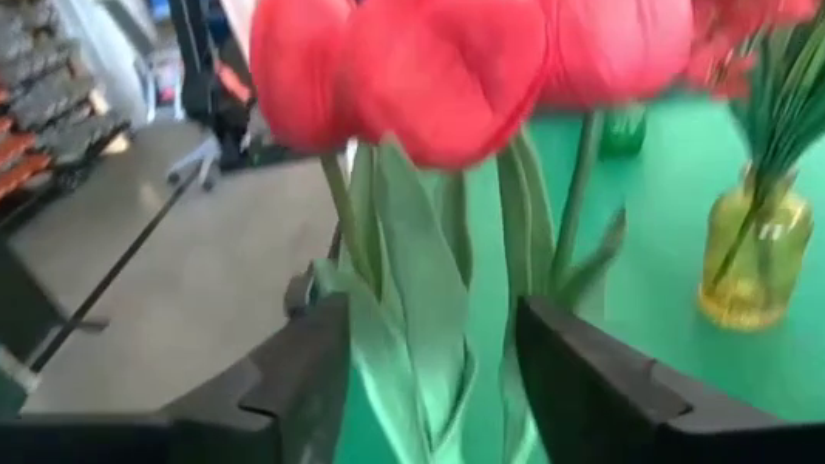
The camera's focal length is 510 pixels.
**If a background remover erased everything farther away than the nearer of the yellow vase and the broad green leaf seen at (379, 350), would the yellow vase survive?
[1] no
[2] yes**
1

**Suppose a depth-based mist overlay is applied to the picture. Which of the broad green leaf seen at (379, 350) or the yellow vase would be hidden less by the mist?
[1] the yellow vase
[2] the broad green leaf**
2

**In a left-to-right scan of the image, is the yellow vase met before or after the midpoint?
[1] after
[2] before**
1

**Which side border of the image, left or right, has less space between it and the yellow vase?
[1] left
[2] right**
2

